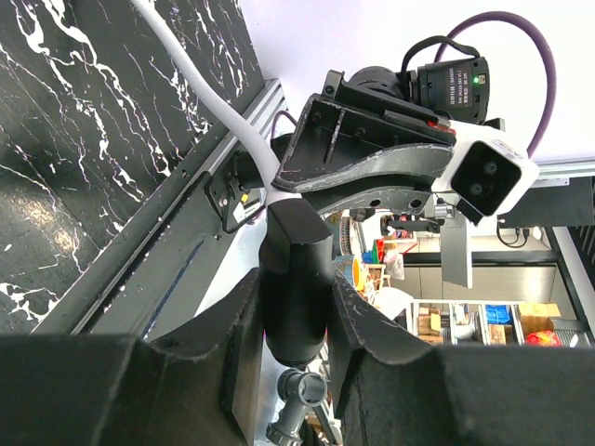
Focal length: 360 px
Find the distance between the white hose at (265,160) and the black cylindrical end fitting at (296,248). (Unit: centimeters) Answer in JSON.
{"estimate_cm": 11.7}
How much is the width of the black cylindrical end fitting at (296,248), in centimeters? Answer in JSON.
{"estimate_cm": 2.3}
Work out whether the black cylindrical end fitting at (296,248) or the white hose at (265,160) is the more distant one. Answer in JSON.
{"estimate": "white hose"}
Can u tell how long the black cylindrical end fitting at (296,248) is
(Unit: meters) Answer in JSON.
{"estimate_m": 0.058}
